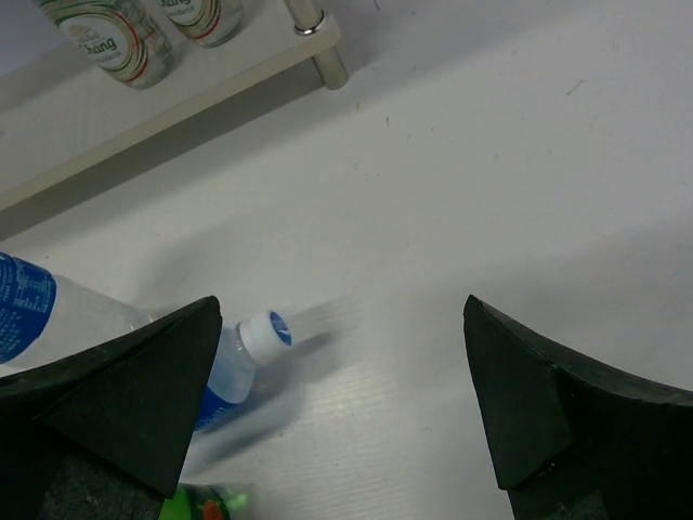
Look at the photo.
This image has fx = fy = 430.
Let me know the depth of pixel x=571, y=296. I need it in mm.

Approx. 268 millimetres.

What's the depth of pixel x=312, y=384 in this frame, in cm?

Approx. 29.8 centimetres.

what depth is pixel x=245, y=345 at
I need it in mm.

Approx. 268 millimetres.

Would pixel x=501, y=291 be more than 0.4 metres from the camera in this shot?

No.

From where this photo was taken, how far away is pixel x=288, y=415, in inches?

Approx. 11.6 inches.

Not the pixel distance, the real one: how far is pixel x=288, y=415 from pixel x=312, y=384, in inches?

Approx. 1.1 inches.

